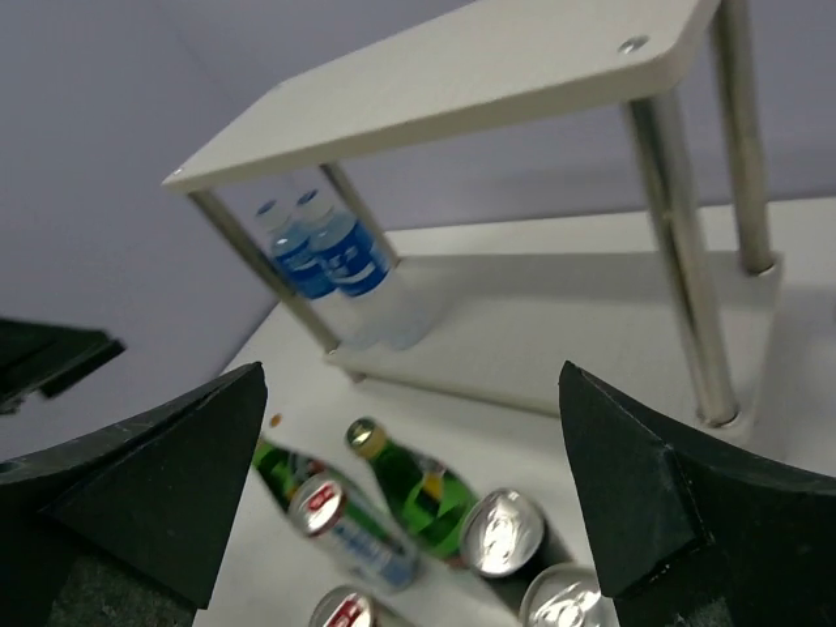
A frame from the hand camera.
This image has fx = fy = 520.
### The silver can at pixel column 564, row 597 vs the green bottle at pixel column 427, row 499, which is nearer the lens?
Going with the silver can.

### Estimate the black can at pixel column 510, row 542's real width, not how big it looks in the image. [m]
I'd put it at 0.056 m.

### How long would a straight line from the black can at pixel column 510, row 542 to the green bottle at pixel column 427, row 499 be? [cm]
Somewhere around 10.8 cm.

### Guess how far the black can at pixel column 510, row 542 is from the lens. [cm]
It's roughly 30.3 cm from the lens.

